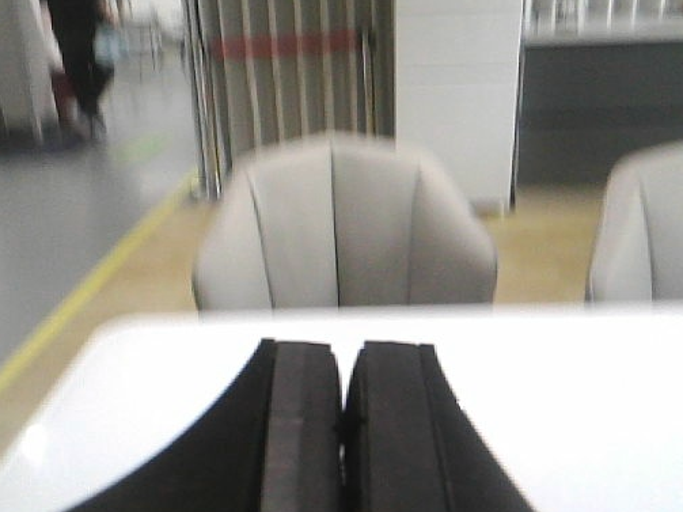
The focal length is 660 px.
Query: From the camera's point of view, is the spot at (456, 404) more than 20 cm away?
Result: No.
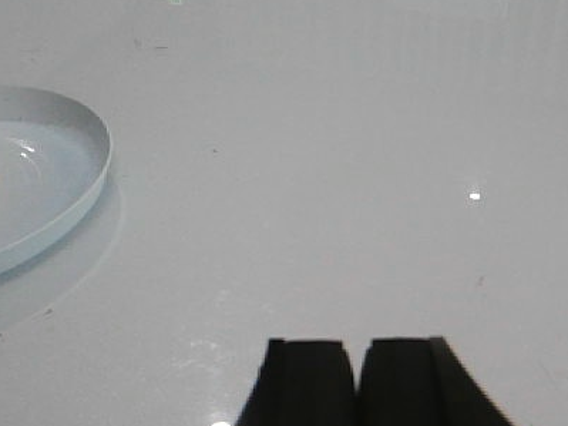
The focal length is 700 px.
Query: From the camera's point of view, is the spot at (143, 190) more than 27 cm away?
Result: Yes.
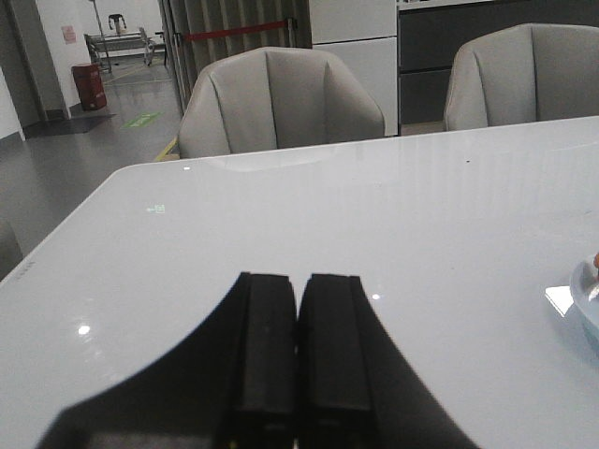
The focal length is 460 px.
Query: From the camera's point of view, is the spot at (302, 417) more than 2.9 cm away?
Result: Yes.
